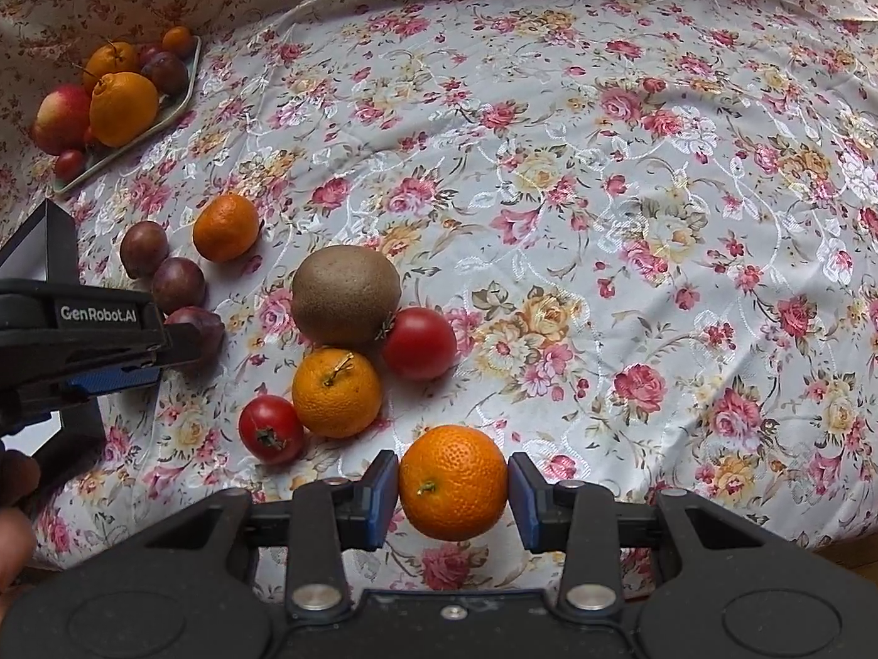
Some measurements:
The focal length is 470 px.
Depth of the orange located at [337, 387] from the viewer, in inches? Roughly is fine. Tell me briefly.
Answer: The estimated depth of the orange located at [337, 387] from the camera is 8 in.
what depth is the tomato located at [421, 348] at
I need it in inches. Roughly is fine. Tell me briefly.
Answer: In camera coordinates, the tomato located at [421, 348] has a depth of 8 in.
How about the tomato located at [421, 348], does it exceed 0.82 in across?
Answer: Yes.
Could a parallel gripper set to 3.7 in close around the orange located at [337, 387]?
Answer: Yes.
